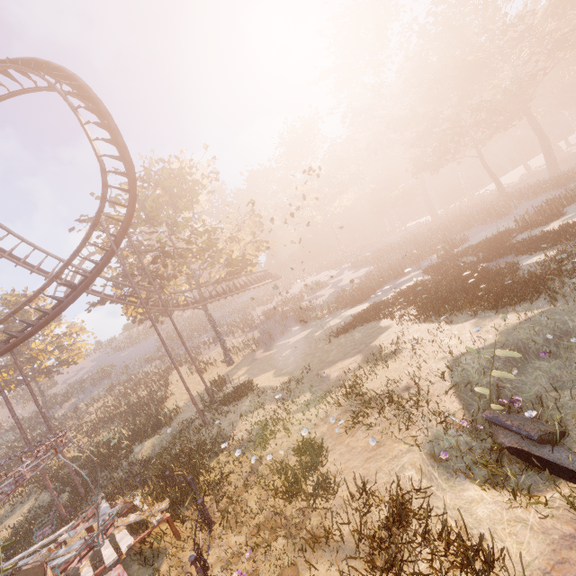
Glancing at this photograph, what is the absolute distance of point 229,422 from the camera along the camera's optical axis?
13477 millimetres

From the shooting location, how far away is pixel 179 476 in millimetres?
10828

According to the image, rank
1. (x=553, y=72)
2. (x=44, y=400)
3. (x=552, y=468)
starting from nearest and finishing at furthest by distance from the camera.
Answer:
(x=552, y=468)
(x=44, y=400)
(x=553, y=72)

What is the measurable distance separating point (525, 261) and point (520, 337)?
794 centimetres

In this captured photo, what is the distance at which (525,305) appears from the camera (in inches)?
325

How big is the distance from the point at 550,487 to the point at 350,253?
50.4 metres

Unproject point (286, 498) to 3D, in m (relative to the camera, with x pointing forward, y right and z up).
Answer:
(7.10, -0.03, -5.18)

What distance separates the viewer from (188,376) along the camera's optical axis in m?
29.9

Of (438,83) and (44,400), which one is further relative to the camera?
(438,83)

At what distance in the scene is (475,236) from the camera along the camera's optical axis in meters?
31.4

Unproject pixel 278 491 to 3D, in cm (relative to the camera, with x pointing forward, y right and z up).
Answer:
(768, -25, -543)

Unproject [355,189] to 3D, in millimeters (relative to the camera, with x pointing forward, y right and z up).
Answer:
(60312, 14230, 20638)

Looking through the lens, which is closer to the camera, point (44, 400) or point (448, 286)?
point (448, 286)

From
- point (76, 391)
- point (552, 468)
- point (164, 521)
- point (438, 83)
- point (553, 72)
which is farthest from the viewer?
point (553, 72)

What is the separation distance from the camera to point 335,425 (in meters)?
9.40

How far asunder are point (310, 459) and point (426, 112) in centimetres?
4737

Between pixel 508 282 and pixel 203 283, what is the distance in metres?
30.2

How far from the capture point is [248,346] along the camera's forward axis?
30594 mm

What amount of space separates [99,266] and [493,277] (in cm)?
1930

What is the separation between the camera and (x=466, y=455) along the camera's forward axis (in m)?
5.94

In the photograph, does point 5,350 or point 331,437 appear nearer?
point 331,437

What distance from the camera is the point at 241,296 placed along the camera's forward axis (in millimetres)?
72188

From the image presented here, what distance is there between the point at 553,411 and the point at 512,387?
113 centimetres
